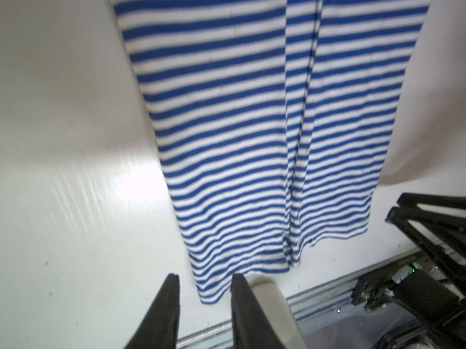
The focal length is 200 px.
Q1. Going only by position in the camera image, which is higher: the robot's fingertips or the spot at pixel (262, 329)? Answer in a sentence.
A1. The robot's fingertips are higher in the camera image.

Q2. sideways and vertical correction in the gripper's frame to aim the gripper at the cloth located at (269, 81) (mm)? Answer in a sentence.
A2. The in-plane displacement from the gripper axis to the cloth located at (269, 81) amounts to 43 mm to the right and 80 mm up.

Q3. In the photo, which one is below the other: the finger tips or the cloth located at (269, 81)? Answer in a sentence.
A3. The finger tips appear below the cloth located at (269, 81) in the photo.

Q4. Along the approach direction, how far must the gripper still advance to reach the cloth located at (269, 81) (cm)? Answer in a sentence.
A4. Measured along the approach axis, the fingertips are short of the cloth located at (269, 81) by 8.1 cm.

